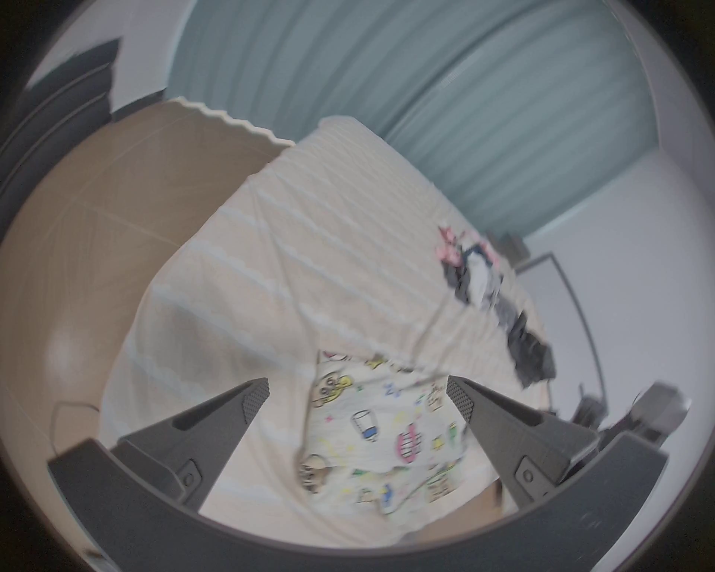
(1) Check which of the point at column 201, row 352 and the point at column 418, row 309 is farther from the camera. Reply in plain English.
Solution: I think the point at column 418, row 309.
(2) What's the z-distance of the point at column 456, row 259 from the camera (inches)? Reply in plain English.
Solution: The camera is 23.4 inches from the point at column 456, row 259.
(3) If I'm looking through this camera, how far away is the point at column 317, row 364 (inches)? Reply in plain English.
Solution: Approximately 8.9 inches.
(4) Given the point at column 523, row 302 and the point at column 334, row 295, return the one closer to the camera. Reply in plain English.
Solution: The point at column 334, row 295, I think.
